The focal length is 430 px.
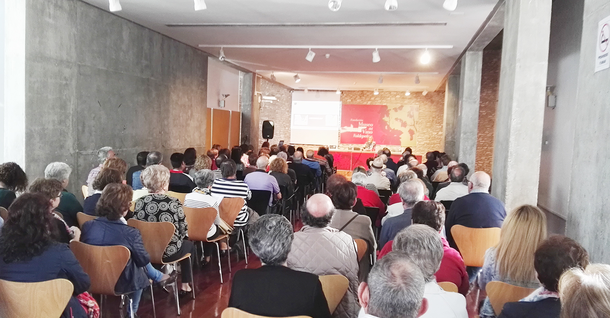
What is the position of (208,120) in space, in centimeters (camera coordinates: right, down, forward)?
(-251, -101, 1116)

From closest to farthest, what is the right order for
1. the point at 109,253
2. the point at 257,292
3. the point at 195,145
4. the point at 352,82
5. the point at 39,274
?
1. the point at 257,292
2. the point at 39,274
3. the point at 109,253
4. the point at 195,145
5. the point at 352,82

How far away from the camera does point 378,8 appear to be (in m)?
6.04

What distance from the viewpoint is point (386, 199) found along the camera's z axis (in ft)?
19.7

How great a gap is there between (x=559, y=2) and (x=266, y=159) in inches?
193

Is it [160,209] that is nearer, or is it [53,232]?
[53,232]

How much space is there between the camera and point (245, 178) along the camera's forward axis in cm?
578

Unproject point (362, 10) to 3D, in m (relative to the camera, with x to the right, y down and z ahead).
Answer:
(0.83, -2.13, 6.17)

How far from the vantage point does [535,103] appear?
4.45 meters

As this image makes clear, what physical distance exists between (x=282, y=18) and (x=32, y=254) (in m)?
5.42

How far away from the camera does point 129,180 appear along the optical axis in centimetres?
584

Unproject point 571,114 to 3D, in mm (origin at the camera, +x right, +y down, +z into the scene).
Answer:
(3495, -587, 5621)

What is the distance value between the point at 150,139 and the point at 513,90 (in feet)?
21.3

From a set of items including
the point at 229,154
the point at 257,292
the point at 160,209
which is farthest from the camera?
the point at 229,154

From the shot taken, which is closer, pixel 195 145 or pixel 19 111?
pixel 19 111

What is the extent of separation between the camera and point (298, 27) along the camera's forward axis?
24.1 ft

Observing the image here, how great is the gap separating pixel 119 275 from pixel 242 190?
84.8 inches

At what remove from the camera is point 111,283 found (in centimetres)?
292

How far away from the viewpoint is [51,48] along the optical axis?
5781 mm

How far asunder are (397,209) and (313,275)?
2.26m

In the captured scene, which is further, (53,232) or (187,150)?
(187,150)

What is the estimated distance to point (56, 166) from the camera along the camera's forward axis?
402 centimetres

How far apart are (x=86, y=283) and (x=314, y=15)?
5.23m
